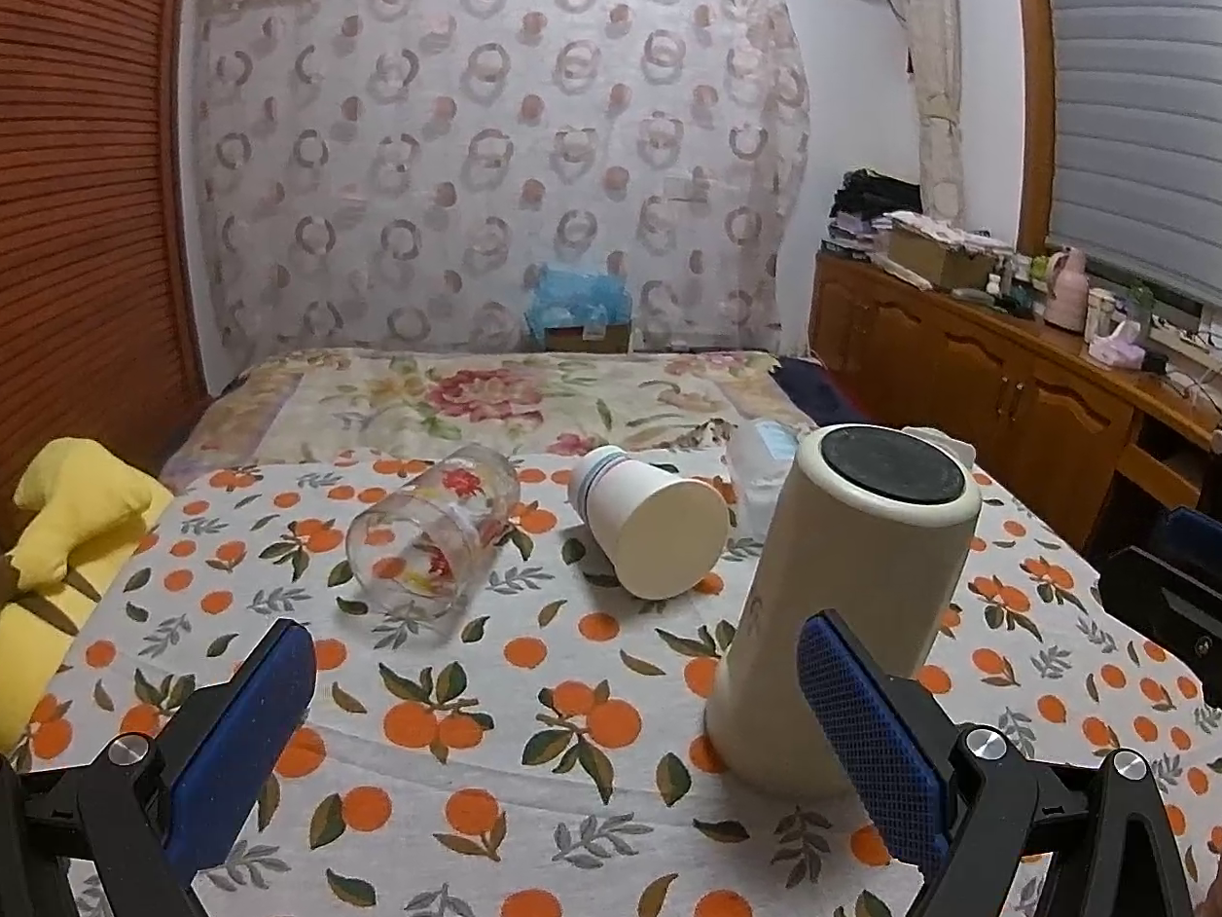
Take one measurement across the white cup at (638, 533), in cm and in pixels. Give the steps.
True size ≈ 6.3 cm
Endpoints: (620, 584), (663, 469)
Size in pixels = √((663 − 620)² + (584 − 469)²) = 123 px
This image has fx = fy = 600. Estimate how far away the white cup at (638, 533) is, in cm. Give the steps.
Depth = focal length × true size ÷ size in pixels = 600 × 6.3 ÷ 123 = 30.7 cm
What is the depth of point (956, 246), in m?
1.463
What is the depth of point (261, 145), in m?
1.780
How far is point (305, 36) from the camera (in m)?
1.622
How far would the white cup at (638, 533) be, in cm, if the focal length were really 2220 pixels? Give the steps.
Depth = focal length × true size ÷ size in pixels = 2220 × 6.3 ÷ 123 = 113.7 cm
